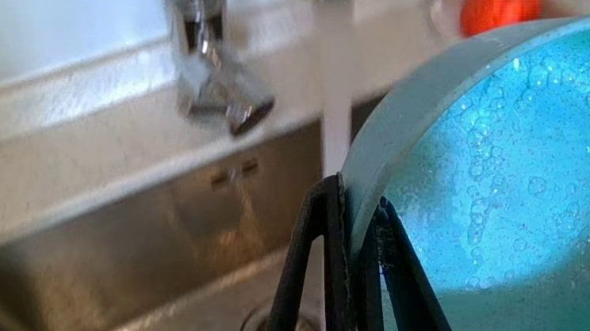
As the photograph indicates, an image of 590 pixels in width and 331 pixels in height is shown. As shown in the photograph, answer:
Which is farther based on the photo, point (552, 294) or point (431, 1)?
point (431, 1)

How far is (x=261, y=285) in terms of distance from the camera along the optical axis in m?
0.612

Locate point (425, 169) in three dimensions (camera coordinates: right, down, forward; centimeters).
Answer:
(3.9, 0.1, 15.8)

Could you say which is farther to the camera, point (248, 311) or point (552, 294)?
point (248, 311)

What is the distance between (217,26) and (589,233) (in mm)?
320

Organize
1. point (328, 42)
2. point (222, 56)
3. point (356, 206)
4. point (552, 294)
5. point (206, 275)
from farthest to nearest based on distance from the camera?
point (206, 275)
point (222, 56)
point (328, 42)
point (552, 294)
point (356, 206)

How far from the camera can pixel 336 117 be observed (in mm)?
255

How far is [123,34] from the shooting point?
452mm

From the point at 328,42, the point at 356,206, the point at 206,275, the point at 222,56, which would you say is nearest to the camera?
the point at 356,206

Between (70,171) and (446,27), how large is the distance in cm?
39.6

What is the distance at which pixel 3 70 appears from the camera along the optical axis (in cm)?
41.7

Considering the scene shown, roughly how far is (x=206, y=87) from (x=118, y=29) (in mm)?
107

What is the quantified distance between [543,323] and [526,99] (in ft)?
0.226

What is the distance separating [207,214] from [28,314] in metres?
0.183

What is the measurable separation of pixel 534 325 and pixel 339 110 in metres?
0.133

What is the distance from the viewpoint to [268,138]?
48.3cm

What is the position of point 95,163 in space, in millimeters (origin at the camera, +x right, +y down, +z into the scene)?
(-166, -1, 438)

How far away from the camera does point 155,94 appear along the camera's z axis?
489 mm

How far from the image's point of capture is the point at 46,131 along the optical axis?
17.92 inches

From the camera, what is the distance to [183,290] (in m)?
0.577

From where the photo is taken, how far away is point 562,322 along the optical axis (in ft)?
0.514

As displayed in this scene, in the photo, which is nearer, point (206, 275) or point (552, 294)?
point (552, 294)

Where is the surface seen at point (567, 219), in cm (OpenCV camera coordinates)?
(8.6, 1.7, 16.4)
